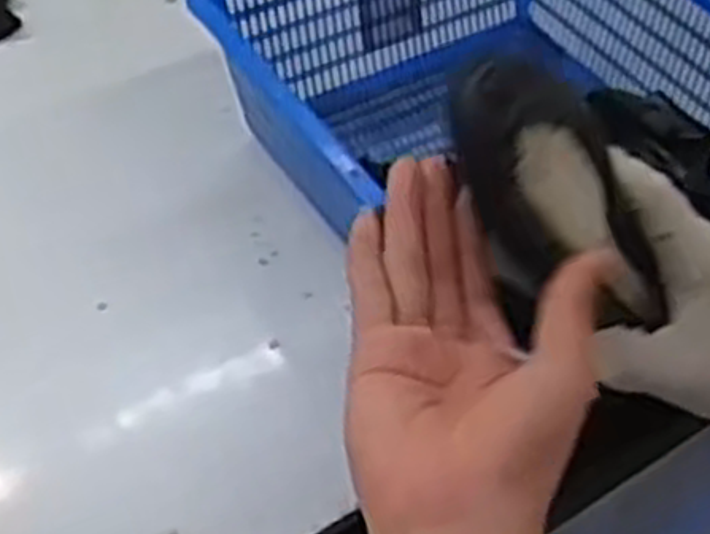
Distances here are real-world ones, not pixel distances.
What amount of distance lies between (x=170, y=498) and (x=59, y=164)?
0.336m

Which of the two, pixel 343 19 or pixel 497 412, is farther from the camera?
pixel 343 19

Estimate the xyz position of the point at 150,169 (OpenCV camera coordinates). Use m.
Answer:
(-0.166, -0.080, 1.017)

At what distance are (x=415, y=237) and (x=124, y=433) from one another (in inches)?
15.33

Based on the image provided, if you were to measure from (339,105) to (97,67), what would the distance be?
22.5 cm

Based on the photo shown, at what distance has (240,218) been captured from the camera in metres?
0.989

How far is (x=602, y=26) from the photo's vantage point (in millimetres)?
1060

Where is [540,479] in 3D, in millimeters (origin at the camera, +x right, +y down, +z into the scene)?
(70, 79, 468)

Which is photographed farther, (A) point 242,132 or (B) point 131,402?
(A) point 242,132

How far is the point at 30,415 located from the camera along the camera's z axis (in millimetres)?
866

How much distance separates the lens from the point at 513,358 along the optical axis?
52.0 cm

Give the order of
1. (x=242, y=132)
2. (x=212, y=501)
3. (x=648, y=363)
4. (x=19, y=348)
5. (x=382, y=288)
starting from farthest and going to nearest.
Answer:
(x=242, y=132), (x=19, y=348), (x=212, y=501), (x=648, y=363), (x=382, y=288)

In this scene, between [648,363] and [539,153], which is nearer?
[539,153]

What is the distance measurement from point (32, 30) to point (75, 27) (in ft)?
0.130

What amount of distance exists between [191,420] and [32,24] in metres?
0.474

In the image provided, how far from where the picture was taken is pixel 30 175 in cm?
103.3

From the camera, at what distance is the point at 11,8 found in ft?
3.840

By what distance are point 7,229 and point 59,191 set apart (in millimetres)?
52

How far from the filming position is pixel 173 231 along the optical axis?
0.999 metres

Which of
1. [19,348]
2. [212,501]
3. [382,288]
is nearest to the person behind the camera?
[382,288]

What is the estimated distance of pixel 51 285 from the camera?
949 mm

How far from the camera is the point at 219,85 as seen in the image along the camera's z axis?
1051mm

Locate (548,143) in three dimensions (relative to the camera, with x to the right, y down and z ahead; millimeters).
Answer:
(82, -52, 517)
